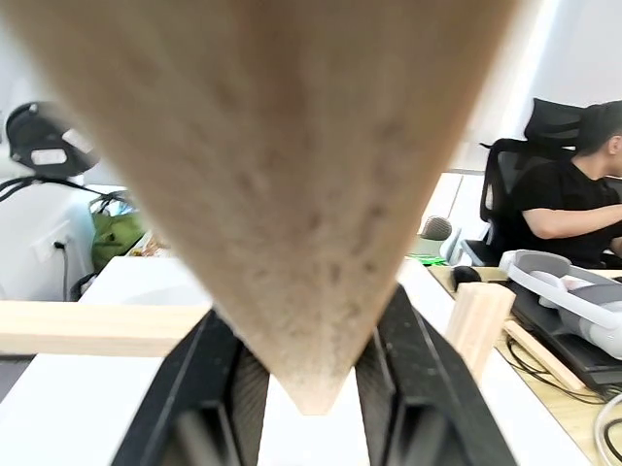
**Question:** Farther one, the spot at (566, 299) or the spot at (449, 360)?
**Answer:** The spot at (566, 299) is deeper.

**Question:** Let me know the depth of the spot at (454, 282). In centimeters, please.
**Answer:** The depth is 68.2 centimetres.

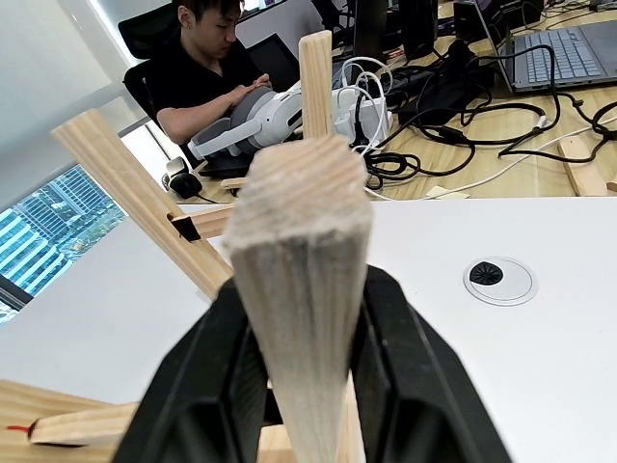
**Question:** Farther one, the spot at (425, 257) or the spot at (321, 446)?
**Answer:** The spot at (425, 257) is deeper.

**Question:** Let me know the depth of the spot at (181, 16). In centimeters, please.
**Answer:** The depth is 93.2 centimetres.

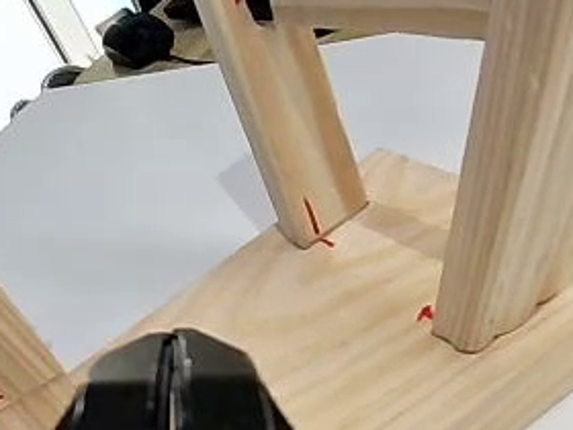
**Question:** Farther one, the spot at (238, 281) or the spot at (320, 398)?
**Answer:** The spot at (238, 281) is deeper.

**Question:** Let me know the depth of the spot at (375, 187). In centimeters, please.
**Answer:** The depth is 30.5 centimetres.

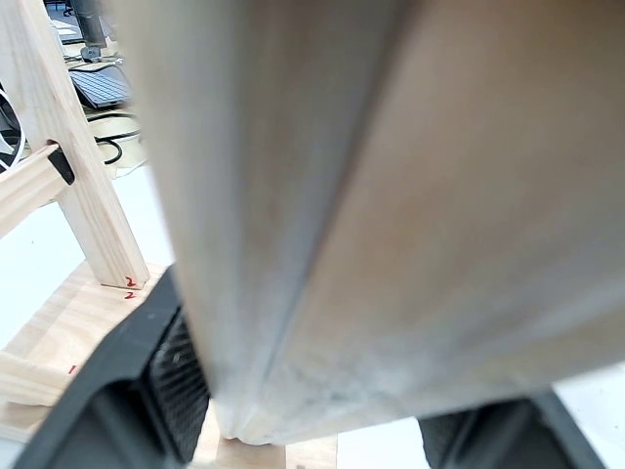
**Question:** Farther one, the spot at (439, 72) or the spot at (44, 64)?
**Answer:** The spot at (44, 64) is deeper.

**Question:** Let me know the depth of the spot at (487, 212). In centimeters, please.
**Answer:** The depth is 3.9 centimetres.

